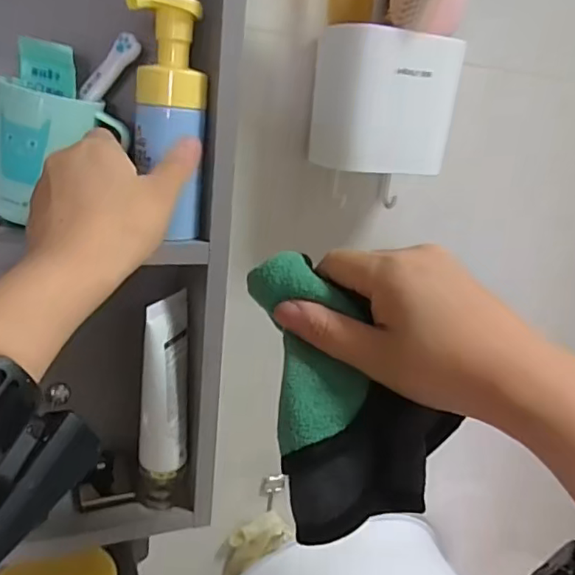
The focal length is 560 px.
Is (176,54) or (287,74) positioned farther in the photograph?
(287,74)

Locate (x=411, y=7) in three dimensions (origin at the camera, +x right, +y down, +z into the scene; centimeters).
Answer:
(9.7, -21.9, 43.3)

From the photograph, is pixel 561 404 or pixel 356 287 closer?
pixel 561 404

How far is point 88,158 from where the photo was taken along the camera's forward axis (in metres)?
0.315

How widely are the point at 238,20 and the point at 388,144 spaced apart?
0.176 m

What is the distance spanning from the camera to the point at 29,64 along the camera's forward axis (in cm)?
37.5

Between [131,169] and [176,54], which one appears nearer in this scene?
[131,169]

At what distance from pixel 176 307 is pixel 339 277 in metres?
0.185

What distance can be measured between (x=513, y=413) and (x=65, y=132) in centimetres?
31.3

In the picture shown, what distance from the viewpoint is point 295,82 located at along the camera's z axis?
530 millimetres

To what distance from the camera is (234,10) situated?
353 millimetres

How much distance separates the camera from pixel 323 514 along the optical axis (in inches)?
10.52

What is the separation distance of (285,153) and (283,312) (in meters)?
0.315

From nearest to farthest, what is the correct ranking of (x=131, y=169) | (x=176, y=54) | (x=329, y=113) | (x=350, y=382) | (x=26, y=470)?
1. (x=26, y=470)
2. (x=350, y=382)
3. (x=131, y=169)
4. (x=176, y=54)
5. (x=329, y=113)

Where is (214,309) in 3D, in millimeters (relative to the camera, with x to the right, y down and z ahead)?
(-54, 17, 409)

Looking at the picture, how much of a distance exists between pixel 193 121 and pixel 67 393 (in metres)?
0.270

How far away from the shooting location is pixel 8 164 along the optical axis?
0.365m

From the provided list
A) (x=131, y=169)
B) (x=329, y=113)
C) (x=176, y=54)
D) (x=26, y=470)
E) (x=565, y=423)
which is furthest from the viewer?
(x=329, y=113)

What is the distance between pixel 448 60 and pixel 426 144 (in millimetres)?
69

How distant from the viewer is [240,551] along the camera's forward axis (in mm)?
632

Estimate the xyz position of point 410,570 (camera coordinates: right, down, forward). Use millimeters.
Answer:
(150, 347, 681)

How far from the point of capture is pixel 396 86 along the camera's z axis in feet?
1.481

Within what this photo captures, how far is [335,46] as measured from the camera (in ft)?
1.498
